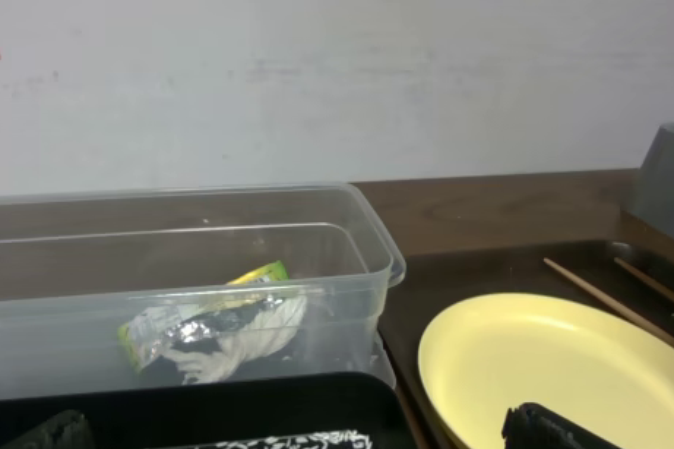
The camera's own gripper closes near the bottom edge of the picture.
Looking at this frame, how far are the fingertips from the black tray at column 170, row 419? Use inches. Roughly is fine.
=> 8 inches.
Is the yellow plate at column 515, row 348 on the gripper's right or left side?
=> Right.
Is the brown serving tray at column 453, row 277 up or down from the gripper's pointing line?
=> Down.
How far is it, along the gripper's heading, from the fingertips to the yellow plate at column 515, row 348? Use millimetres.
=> 214 millimetres.
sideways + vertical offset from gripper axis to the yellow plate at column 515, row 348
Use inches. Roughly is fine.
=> Right: 6 inches / down: 5 inches.
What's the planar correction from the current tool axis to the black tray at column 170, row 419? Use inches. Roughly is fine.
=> Left: 3 inches / down: 5 inches.
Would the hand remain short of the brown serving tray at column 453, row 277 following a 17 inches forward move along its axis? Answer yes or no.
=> No.
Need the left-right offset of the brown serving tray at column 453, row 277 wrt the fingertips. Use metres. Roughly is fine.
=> Right: 0.14 metres.
